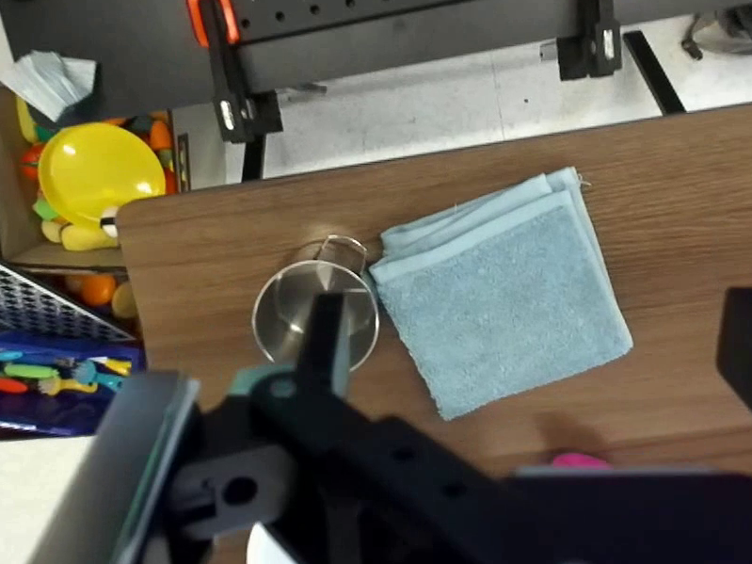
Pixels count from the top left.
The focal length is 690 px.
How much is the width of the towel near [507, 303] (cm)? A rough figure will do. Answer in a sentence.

The physical width of the towel near [507, 303] comes out to 18cm.

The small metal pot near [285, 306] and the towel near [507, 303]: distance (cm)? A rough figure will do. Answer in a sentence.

A straight line from the small metal pot near [285, 306] to the towel near [507, 303] would be 19cm long.

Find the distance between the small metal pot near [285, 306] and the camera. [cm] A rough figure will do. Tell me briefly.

The depth of the small metal pot near [285, 306] is 59cm.

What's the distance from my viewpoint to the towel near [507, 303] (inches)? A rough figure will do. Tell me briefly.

The towel near [507, 303] sits 23in from the camera.

